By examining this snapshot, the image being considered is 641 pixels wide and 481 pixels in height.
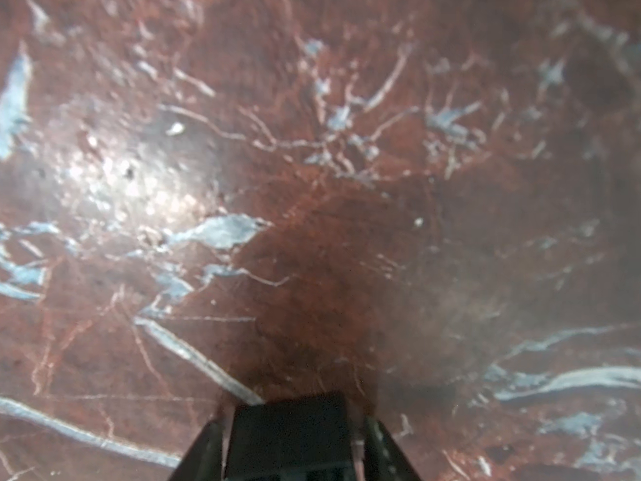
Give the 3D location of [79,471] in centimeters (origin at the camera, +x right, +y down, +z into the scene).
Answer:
(-8.1, 7.3, 10.2)

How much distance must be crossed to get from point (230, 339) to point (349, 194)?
46 millimetres

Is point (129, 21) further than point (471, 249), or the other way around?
point (471, 249)

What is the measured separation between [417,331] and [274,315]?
3.6cm

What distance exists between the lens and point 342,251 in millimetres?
73

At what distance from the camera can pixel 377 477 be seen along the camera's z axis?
0.266 ft

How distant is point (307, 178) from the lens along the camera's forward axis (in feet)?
0.22

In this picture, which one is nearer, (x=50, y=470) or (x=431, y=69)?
(x=431, y=69)

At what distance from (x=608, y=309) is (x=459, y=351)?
3.5cm

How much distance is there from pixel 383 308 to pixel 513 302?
31 millimetres

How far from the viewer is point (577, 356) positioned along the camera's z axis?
90mm

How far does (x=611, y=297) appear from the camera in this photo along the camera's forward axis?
0.08 metres

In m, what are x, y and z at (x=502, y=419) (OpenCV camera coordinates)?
(0.053, 0.049, 0.099)

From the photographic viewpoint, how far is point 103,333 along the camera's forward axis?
0.08 m

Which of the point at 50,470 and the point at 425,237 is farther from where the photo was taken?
the point at 50,470

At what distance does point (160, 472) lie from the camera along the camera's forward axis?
0.341 ft

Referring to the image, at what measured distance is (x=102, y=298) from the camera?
0.246ft

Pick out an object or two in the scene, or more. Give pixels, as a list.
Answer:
- black brick (289, 438)
